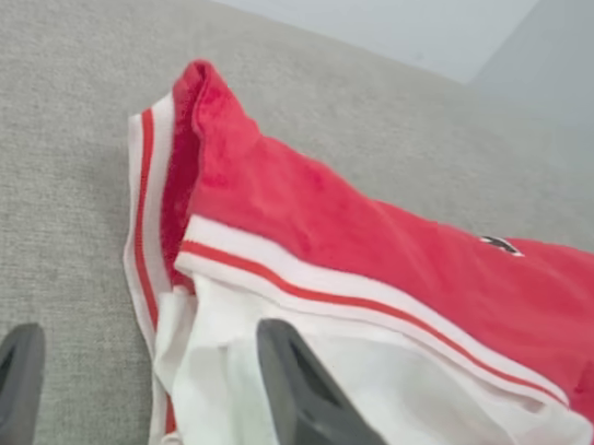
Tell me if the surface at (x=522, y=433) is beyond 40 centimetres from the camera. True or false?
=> false
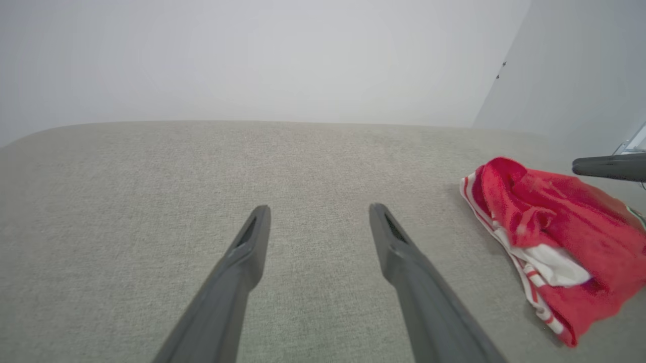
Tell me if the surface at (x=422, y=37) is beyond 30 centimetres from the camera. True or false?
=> true
